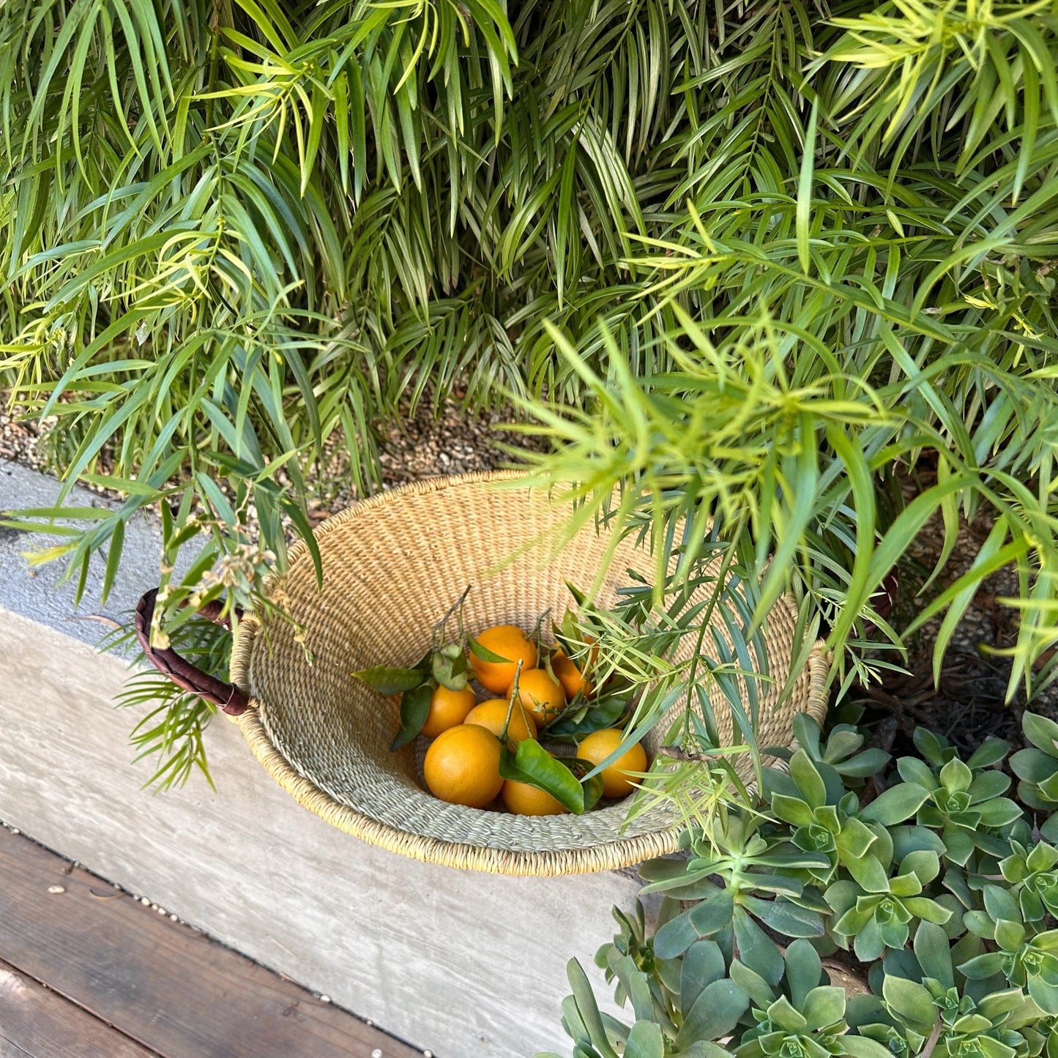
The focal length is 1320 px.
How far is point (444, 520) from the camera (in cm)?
104.4
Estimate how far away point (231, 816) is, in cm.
103.0
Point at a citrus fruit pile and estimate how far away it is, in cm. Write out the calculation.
Location: (513, 723)
Opposite edges: (363, 670), (642, 772)
Size in the image = sqrt((642 - 363)^2 + (772 - 670)^2) = 297 px
Real size ≈ 22.4 cm
Distance = focal length * real size / size in the image = 1320 * 22.4 / 297 = 99.6 cm
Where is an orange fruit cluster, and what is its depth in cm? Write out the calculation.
Location: (520, 717)
Opposite edges: (425, 734), (640, 747)
Size in the image = sqrt((640 - 425)^2 + (747 - 734)^2) = 215 px
Real size ≈ 16.0 cm
Distance = focal length * real size / size in the image = 1320 * 16.0 / 215 = 98.2 cm
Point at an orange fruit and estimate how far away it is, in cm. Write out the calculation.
Location: (463, 766)
Opposite edges: (460, 724), (468, 806)
Size in the image = sqrt((468 - 460)^2 + (806 - 724)^2) = 82 px
Real size ≈ 5.9 cm
Distance = focal length * real size / size in the image = 1320 * 5.9 / 82 = 95.0 cm
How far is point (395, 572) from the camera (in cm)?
105.0
